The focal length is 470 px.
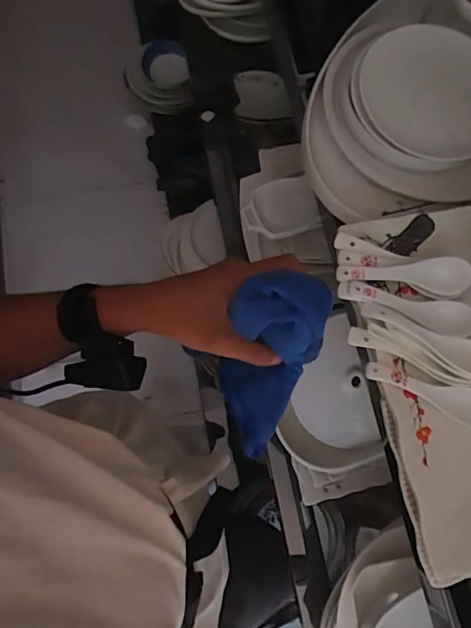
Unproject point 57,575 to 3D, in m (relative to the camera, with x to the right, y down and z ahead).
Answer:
(-0.103, 0.151, 0.273)

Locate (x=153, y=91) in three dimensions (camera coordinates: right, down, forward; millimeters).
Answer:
(-279, -754, 1578)

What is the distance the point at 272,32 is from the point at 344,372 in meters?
0.80

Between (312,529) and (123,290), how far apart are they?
754mm

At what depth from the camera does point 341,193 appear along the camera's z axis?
1.849 ft

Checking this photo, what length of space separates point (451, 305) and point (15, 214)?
1772 mm

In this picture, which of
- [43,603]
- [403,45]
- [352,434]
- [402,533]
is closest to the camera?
[43,603]

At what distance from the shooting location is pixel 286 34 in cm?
104.6

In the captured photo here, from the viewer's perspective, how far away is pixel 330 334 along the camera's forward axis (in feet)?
2.33

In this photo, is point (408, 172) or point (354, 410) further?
point (354, 410)

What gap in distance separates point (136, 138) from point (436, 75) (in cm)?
129.6

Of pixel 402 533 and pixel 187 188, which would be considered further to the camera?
pixel 187 188

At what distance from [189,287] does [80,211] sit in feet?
5.17

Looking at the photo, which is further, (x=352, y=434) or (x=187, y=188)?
(x=187, y=188)

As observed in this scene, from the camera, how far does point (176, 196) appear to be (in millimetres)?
1562

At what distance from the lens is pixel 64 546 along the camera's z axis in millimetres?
289

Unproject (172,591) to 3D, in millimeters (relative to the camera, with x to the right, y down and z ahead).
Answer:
(-49, 218, 370)

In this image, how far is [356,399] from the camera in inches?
28.13

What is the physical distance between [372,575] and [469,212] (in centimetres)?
46.4

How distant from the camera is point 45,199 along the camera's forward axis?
1.80 metres

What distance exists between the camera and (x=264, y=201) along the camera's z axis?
79.6 cm

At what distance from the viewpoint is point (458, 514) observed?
1.342ft

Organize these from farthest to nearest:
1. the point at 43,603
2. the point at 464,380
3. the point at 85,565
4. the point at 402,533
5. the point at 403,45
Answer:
the point at 402,533 > the point at 403,45 > the point at 464,380 > the point at 85,565 > the point at 43,603
